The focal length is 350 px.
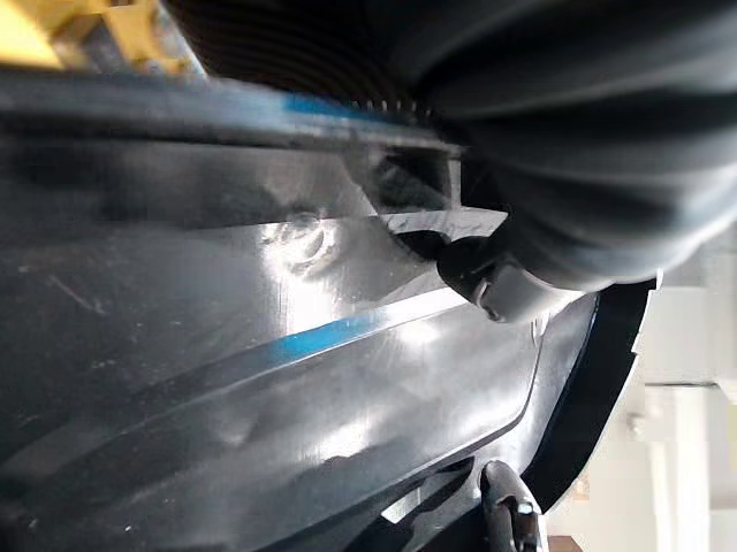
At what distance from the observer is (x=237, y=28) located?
16.7cm

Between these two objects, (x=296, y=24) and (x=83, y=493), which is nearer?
(x=83, y=493)

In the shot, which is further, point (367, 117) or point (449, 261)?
point (449, 261)

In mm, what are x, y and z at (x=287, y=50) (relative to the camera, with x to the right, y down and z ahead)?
(-42, -109, 159)

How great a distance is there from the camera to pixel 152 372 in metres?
0.07

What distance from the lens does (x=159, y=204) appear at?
2.41 inches

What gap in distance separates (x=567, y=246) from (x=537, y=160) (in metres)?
0.02

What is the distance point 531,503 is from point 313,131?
0.460 feet

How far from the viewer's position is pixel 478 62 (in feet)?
0.16

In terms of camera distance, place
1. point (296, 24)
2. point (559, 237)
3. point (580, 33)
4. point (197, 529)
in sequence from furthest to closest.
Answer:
1. point (296, 24)
2. point (197, 529)
3. point (559, 237)
4. point (580, 33)

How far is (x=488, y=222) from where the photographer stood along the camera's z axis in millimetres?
111

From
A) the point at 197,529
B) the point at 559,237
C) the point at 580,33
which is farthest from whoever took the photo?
the point at 197,529

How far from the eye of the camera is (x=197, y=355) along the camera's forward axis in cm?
7.6

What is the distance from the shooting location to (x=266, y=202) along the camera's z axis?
7.2 cm

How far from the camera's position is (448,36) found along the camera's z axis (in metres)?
0.05

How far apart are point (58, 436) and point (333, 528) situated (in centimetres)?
8.8

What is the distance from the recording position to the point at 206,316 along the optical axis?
0.07 meters

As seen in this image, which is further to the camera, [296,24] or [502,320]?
[296,24]

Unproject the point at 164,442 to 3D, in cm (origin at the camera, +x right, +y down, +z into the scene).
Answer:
(-4.8, 3.5, 7.7)

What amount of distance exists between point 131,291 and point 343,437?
72 millimetres

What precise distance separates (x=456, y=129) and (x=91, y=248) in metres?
0.07

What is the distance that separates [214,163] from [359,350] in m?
0.06

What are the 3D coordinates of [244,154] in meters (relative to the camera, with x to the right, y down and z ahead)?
(-0.025, -0.025, 0.065)
